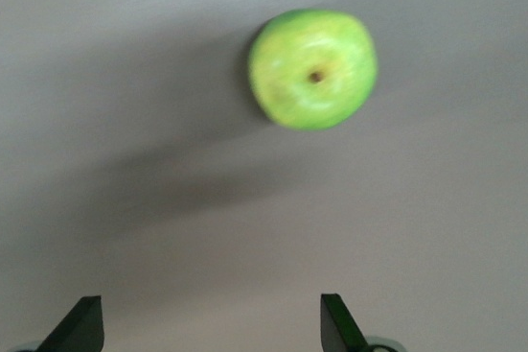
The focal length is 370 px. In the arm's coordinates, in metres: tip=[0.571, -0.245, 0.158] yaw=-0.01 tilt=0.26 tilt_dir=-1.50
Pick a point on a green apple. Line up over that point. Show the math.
Green apple: pixel (313, 69)
Going straight down, the gripper lands at: (217, 167)
Gap right in the picture: about 0.062 m
Gap up in the picture: about 0.088 m
Picture right, in the arm's axes = (cos(yaw), sin(yaw)) = (cos(-0.01), sin(-0.01)) = (1.000, -0.010)
Picture up, in the arm's axes = (-sin(yaw), cos(yaw)) = (0.010, 1.000)
Move = gap right * picture right + gap up * picture up = 0.062 * (1.000, -0.010) + 0.088 * (0.010, 1.000) = (0.063, 0.087) m
Target = tip + move = (0.571, -0.245) + (0.063, 0.087) = (0.634, -0.158) m
Length of the move = sqrt(0.063^2 + 0.087^2) = 0.107 m
Already lined up (within 0.02 m)? 0.107 >= 0.02, so no
